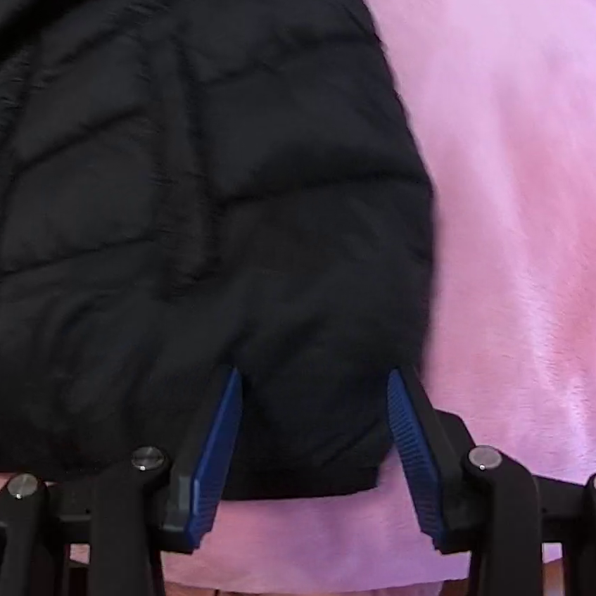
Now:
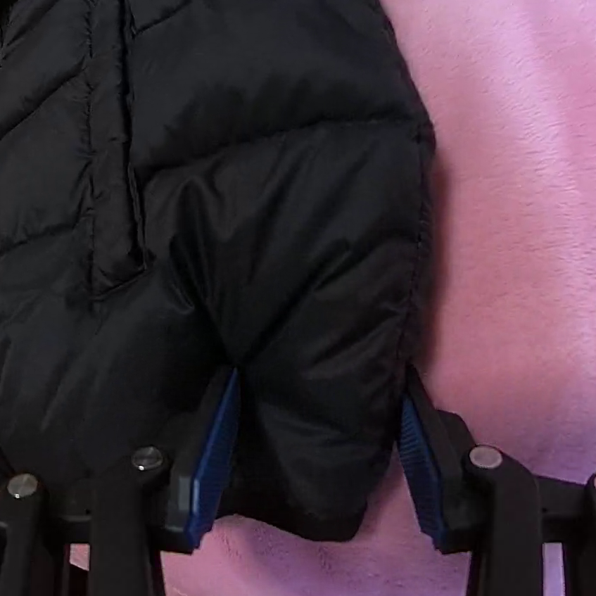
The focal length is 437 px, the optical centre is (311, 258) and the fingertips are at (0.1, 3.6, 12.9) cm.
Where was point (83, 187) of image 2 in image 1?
[157, 208]
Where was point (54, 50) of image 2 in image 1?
[113, 86]
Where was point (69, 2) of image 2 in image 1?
[125, 44]
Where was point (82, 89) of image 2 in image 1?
[150, 126]
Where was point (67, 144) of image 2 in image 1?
[140, 172]
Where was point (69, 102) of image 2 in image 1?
[136, 136]
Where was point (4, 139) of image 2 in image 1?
[56, 157]
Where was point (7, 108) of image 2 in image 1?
[57, 129]
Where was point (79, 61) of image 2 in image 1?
[139, 100]
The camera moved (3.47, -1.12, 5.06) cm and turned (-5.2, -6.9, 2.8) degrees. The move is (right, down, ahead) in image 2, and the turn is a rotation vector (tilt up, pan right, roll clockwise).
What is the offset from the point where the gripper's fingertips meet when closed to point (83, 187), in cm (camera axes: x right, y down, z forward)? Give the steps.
Match in image 1: (157, 208)
Lens distortion: too large to triangulate
Estimated depth ≈ 13.7 cm
Right of the camera ≈ -8.0 cm
Down from the camera ≈ -2.5 cm
From the fingertips = (right, down, depth) − fingertips = (-8.0, -2.5, 13.7) − (0.1, 3.6, 12.9) = (-8.1, -6.1, 0.8) cm
Between the fingers? no
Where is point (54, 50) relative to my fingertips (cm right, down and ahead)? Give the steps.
Match in image 1: (113, 86)
Lens distortion: too large to triangulate
Estimated depth ≈ 17.3 cm
Right of the camera ≈ -12.9 cm
Down from the camera ≈ -10.5 cm
From the fingertips = (right, down, depth) − fingertips = (-12.9, -10.5, 17.3) − (0.1, 3.6, 12.9) = (-13.0, -14.1, 4.4) cm
Between the fingers? no
